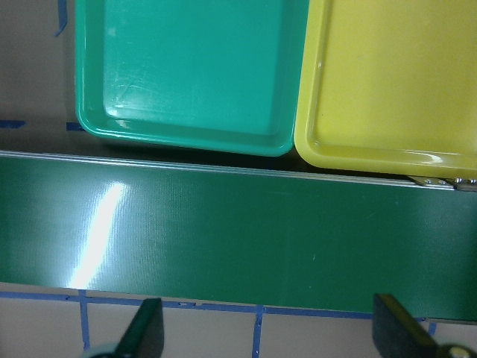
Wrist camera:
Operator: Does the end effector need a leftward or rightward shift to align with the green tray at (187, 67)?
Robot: left
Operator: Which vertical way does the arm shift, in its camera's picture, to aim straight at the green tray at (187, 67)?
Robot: up
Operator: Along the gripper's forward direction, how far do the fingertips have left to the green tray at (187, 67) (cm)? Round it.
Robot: 25 cm
